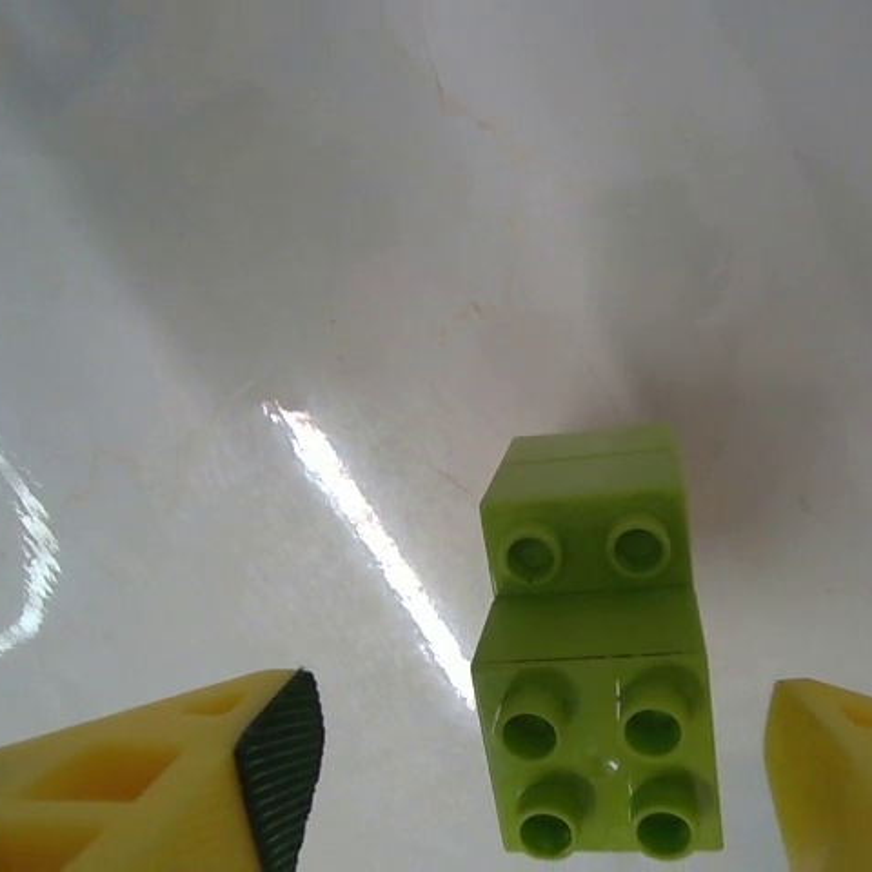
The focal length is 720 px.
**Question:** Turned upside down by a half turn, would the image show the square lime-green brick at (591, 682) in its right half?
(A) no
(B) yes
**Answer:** A

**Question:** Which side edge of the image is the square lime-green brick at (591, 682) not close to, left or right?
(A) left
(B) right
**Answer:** A

